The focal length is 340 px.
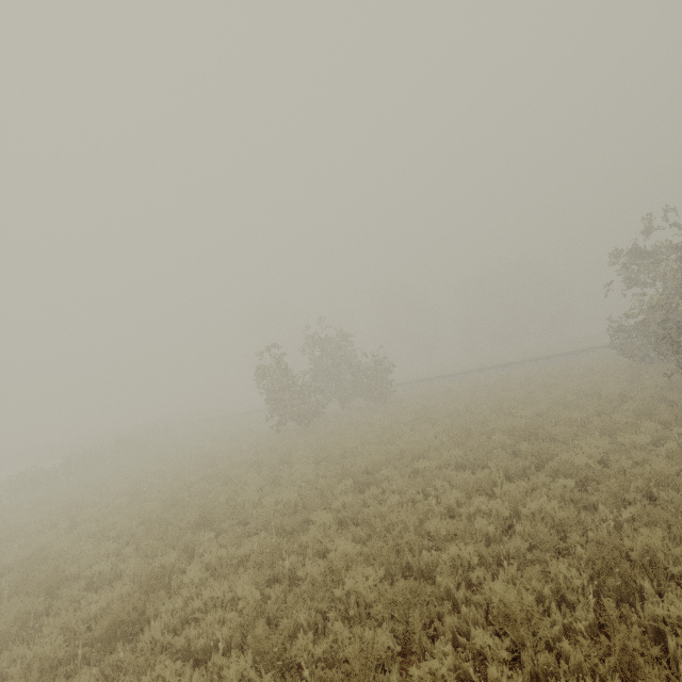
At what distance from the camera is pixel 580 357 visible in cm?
2942

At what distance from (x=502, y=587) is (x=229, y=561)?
17.3 feet

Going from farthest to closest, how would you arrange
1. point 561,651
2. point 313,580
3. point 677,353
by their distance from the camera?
1. point 677,353
2. point 313,580
3. point 561,651

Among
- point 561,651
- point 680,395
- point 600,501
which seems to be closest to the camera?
point 561,651

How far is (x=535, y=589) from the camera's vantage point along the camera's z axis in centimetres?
470

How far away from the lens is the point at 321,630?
4941mm

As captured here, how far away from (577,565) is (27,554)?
12.7m

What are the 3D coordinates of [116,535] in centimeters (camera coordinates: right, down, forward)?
(-650, 564, 988)

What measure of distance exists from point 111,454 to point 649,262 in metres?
33.3

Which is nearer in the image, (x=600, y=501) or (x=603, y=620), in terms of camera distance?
(x=603, y=620)

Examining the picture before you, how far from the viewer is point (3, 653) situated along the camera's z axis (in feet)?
18.3

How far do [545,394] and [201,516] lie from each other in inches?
604

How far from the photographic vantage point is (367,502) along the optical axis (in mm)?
8930

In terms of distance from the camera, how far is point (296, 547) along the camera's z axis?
23.6ft

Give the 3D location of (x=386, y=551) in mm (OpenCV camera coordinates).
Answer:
(772, 3590, 5816)

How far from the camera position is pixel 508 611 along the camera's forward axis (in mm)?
4066

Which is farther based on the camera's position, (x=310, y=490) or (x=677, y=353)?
(x=677, y=353)

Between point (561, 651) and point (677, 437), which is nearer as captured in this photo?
point (561, 651)

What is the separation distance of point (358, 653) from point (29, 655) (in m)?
4.80

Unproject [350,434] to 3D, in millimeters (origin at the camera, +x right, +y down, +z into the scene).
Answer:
(441, 4537, 16594)

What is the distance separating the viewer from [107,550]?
858 centimetres
